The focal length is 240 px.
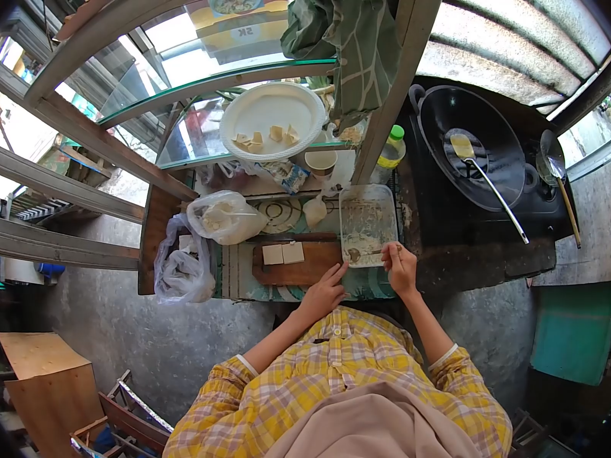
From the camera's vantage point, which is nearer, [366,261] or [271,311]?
[366,261]

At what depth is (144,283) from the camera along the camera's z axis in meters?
0.473

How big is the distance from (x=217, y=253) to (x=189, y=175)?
11.07 inches

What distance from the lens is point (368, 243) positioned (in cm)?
60.0

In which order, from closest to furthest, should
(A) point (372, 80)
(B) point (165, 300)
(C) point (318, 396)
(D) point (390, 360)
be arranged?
(A) point (372, 80)
(C) point (318, 396)
(D) point (390, 360)
(B) point (165, 300)

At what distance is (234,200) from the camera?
0.528 meters

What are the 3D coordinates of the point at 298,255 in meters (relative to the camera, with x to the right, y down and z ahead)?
(-0.018, 0.067, 0.599)

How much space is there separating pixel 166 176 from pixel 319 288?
1.357 feet

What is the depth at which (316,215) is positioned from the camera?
60.7cm

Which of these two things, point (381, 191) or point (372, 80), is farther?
point (381, 191)

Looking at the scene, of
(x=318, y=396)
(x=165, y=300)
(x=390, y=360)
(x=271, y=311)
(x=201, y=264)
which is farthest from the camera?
(x=271, y=311)

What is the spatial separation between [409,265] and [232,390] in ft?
1.256

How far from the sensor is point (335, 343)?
0.322 meters

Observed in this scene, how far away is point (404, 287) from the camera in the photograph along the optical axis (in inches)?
16.16

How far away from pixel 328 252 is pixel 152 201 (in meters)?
0.482

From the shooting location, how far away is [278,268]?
600 mm

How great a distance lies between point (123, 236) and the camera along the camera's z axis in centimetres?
148.8

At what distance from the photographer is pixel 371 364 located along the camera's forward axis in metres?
0.263

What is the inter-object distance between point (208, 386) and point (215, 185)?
0.491 meters

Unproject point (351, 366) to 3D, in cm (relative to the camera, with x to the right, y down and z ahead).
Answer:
(6.0, 17.9, 26.3)

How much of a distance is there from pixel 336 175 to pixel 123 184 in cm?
193.1

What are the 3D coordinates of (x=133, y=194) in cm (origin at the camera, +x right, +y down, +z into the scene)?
(-141.5, -28.3, 153.8)
